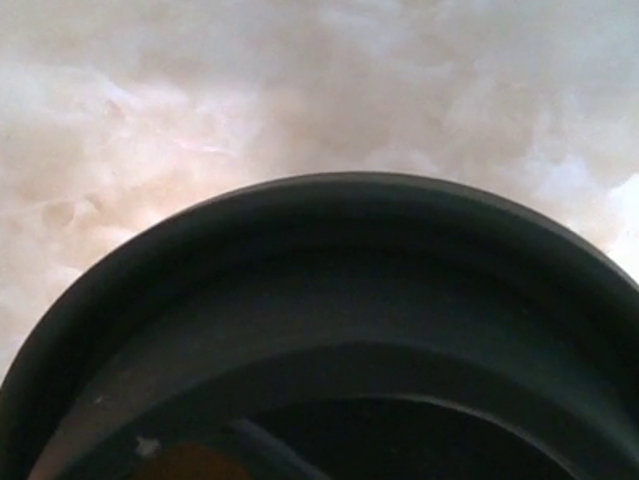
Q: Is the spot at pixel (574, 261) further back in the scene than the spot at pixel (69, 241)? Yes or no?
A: No.
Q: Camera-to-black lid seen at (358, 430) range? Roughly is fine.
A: Roughly 6 cm.
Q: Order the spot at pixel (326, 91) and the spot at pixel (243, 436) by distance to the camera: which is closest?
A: The spot at pixel (243, 436).
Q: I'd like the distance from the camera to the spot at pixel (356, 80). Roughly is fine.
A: Roughly 16 cm.
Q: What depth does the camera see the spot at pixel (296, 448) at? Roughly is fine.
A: Roughly 6 cm.
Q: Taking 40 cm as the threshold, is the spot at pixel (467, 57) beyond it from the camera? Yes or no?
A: No.
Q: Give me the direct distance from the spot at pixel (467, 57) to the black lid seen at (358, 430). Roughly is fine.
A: Roughly 12 cm.
